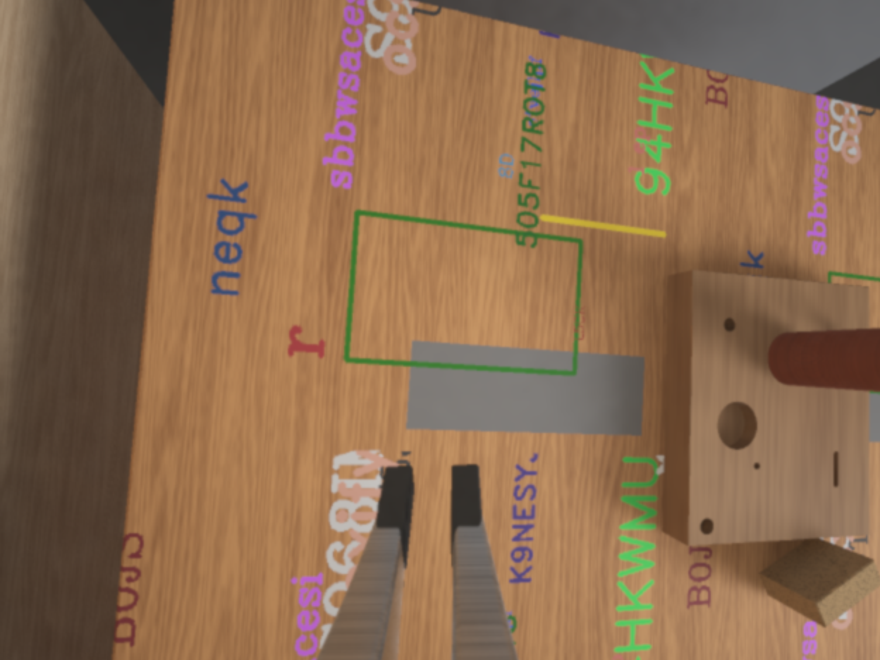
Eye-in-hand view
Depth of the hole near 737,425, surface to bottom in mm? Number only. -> 10
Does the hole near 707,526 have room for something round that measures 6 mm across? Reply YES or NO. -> YES
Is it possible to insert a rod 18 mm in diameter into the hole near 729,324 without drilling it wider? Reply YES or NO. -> NO
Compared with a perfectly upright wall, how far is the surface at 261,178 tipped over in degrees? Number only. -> 90
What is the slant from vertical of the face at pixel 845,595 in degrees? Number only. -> 90
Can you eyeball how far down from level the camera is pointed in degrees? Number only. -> 78
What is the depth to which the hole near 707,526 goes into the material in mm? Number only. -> 8
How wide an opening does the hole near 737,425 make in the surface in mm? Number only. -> 31
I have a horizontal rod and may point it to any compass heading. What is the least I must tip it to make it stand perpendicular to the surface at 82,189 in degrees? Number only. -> 0
